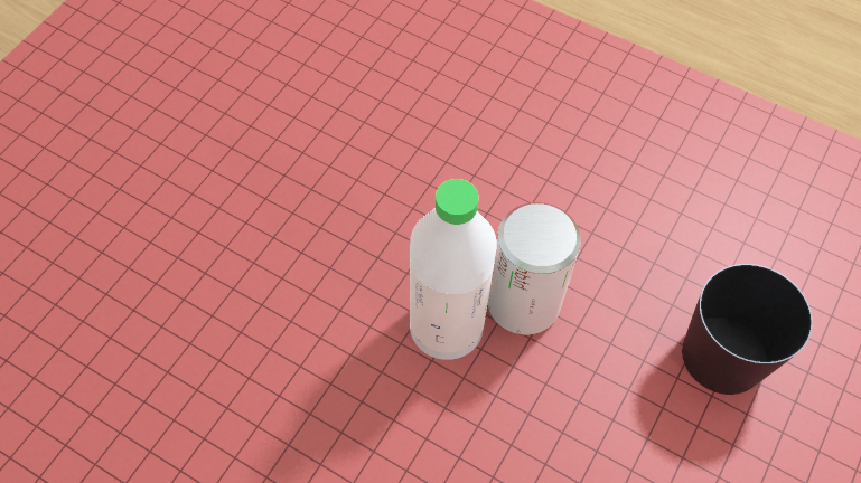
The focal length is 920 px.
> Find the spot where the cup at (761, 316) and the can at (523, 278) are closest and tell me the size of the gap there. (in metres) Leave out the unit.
0.103
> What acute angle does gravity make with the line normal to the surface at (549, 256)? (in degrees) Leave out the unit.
0
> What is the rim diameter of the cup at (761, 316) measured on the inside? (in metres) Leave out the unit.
0.087
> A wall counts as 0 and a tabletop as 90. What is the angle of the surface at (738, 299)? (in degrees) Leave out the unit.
6
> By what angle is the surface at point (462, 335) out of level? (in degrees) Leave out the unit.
90
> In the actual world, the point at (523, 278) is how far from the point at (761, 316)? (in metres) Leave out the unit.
0.228
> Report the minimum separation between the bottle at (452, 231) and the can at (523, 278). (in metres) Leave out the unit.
0.008
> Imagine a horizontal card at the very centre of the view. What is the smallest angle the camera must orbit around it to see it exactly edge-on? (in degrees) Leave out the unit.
59
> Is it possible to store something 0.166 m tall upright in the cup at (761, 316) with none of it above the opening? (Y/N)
N
